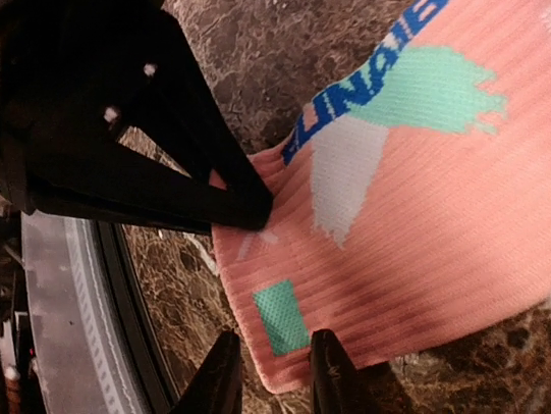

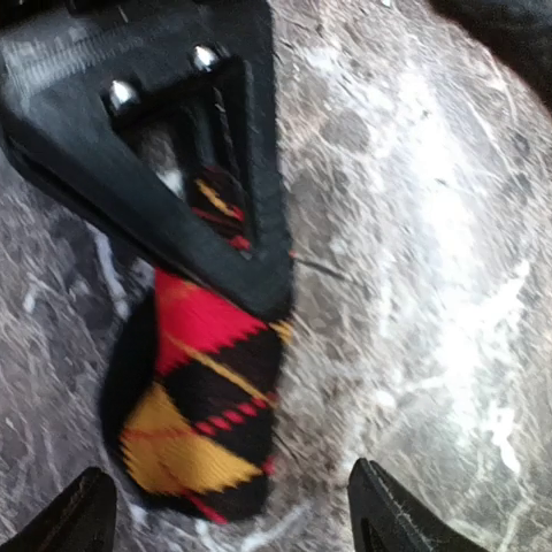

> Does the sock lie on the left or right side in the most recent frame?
Left.
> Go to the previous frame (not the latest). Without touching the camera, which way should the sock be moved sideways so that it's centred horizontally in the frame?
Left.
